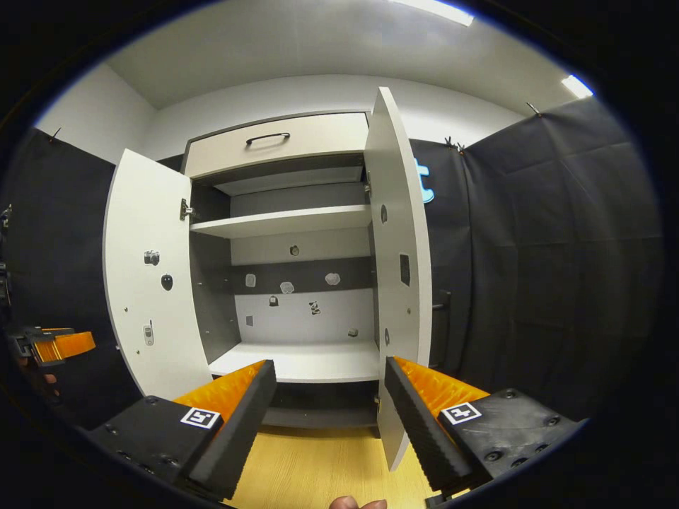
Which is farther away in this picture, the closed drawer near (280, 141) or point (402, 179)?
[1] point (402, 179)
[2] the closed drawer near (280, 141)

2

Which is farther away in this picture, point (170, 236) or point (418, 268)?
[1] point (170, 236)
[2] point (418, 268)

1

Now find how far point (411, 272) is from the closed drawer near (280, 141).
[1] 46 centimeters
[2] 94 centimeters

1

